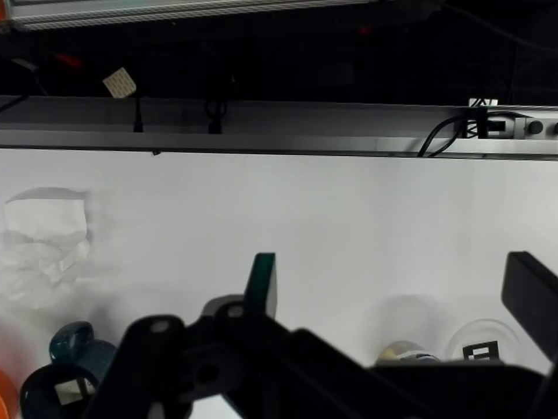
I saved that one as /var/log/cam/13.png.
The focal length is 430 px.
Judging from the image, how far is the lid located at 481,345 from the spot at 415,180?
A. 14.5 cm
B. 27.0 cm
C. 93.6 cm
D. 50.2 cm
B
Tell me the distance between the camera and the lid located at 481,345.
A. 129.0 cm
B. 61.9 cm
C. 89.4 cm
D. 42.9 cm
B
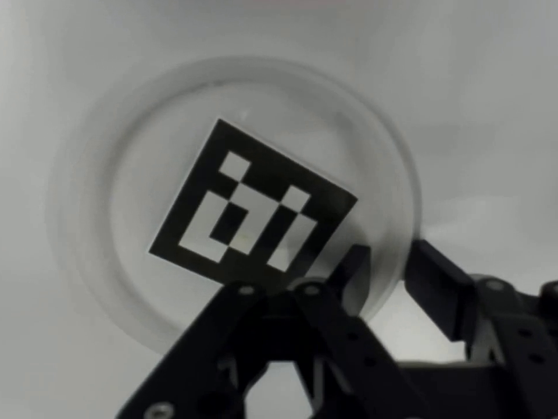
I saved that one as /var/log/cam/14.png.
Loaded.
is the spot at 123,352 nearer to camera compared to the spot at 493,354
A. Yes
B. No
B
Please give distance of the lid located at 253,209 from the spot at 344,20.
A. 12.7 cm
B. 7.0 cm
B
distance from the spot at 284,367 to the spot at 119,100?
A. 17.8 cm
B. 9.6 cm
B
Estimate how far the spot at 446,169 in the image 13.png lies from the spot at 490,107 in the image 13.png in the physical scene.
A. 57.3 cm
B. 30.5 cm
B
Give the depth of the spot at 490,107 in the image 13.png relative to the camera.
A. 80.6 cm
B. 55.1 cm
A
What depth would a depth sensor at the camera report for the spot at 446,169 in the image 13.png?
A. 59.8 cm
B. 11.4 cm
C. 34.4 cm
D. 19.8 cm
A
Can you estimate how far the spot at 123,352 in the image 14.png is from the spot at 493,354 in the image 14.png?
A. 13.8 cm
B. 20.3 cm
A
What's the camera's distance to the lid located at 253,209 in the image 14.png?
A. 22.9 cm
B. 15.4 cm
B
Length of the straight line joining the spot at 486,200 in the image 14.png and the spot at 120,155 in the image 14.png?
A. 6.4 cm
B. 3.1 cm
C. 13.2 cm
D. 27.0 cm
C
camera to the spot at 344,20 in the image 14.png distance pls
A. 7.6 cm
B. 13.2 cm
B
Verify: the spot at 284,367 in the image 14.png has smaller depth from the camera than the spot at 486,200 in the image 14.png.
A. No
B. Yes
B
